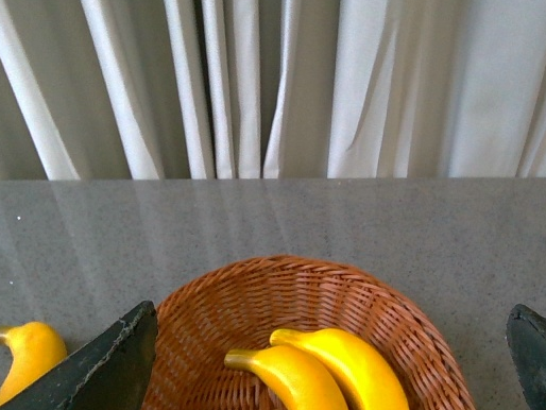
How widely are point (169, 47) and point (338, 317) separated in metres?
0.429

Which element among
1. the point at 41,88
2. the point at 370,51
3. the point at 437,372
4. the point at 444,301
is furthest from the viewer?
the point at 41,88

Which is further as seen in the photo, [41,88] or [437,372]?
[41,88]

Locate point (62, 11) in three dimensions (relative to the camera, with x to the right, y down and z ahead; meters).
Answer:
(-0.278, -0.256, 0.581)

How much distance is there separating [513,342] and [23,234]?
586 millimetres

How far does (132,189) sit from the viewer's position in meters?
0.634

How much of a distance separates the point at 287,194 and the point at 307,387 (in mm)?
351

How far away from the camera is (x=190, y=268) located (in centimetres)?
47.8

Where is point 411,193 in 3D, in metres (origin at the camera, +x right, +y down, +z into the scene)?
(0.196, -0.016, 0.587)

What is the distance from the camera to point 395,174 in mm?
630

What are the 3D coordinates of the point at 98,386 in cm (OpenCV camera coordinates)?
(-3.0, 3.2, 7.4)

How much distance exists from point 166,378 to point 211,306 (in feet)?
0.221

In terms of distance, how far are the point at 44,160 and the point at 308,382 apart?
56.5cm

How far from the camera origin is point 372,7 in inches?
18.95

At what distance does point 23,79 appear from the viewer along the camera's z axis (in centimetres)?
59.0

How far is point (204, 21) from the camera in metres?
0.536

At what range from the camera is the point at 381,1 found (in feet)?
1.560

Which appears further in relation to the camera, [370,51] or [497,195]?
[497,195]

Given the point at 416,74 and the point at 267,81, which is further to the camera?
the point at 267,81

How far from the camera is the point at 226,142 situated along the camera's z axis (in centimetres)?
61.8

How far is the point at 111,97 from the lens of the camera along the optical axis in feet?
1.989

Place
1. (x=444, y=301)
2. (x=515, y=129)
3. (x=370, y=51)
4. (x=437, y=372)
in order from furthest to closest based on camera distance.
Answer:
(x=515, y=129), (x=370, y=51), (x=444, y=301), (x=437, y=372)

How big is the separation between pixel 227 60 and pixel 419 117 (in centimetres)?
27.0
